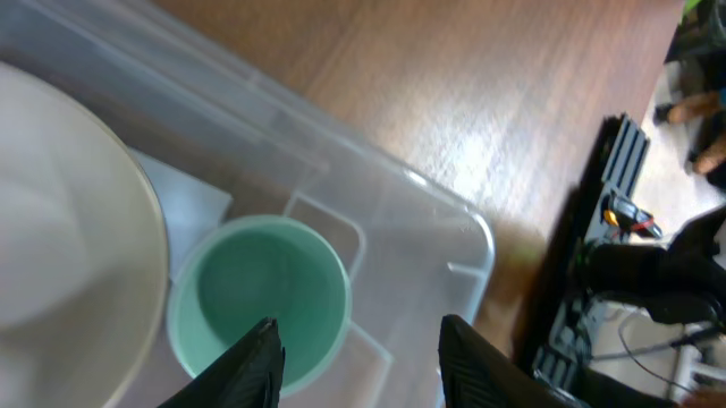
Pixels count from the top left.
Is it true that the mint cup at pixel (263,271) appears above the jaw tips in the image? yes
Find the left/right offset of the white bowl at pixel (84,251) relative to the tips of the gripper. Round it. 0.17m to the left
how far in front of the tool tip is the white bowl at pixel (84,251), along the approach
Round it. about 0.11m
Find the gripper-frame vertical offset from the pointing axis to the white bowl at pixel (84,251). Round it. 0.05m down
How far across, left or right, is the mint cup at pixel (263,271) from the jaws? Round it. 0.07m to the left
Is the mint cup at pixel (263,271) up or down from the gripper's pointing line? down
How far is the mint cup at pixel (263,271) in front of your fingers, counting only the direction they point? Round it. about 0.15m
